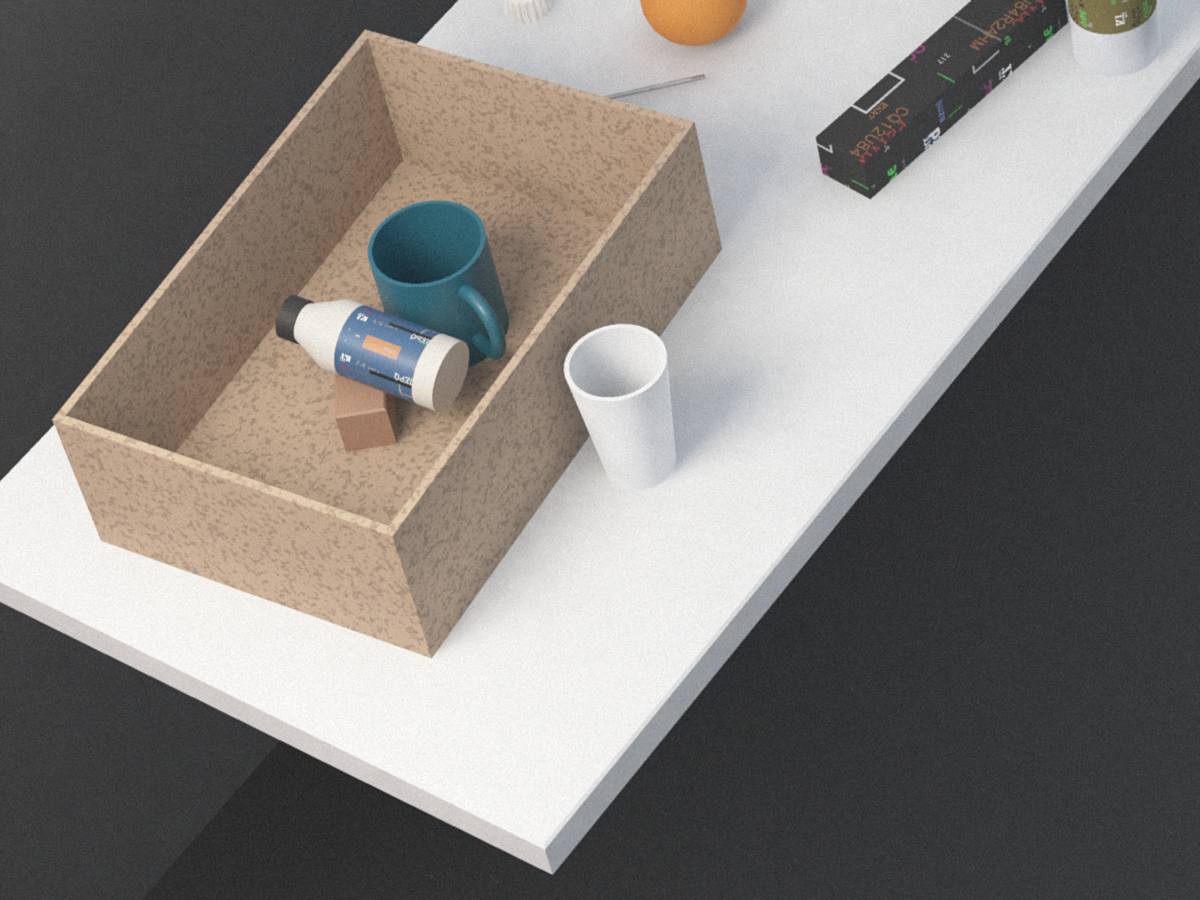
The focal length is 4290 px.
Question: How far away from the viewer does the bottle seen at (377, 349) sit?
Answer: Maybe 277 centimeters.

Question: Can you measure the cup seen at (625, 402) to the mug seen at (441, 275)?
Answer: About 26 centimeters.

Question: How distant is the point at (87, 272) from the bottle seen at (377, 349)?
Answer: Somewhere around 47 centimeters.

